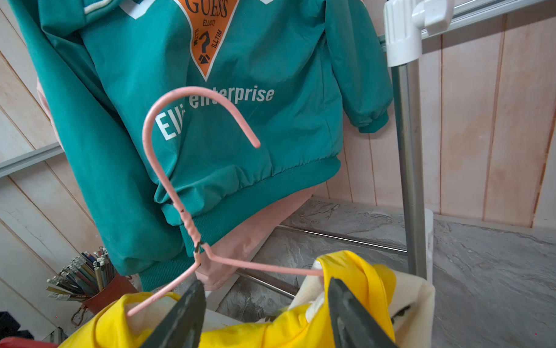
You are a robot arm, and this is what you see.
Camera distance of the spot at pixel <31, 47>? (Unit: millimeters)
It's about 164mm away.

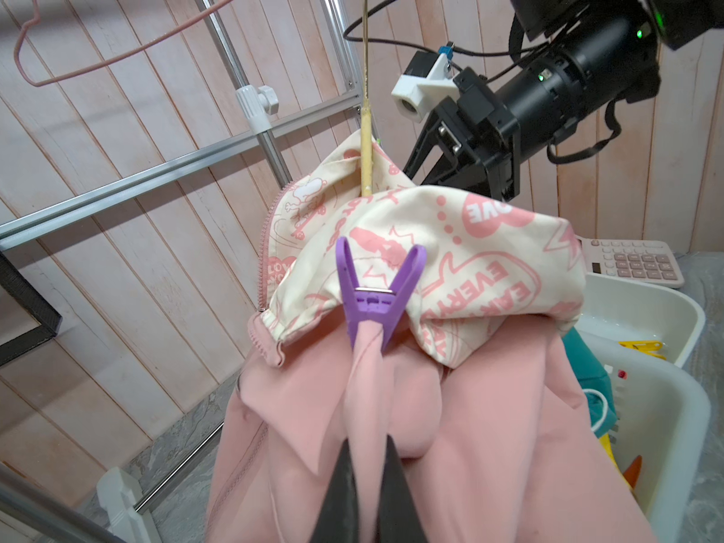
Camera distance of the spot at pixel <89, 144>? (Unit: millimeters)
It's about 516mm away.

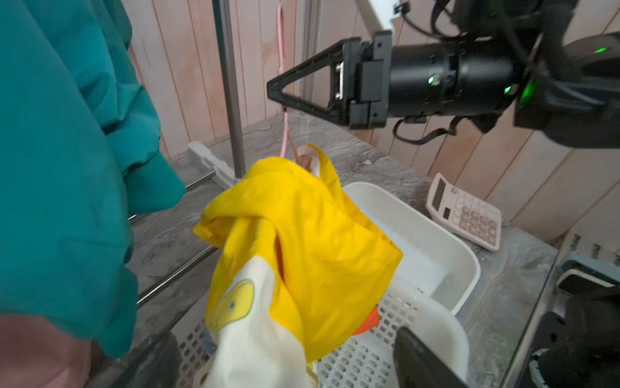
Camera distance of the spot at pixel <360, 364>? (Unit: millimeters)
It's about 365mm away.

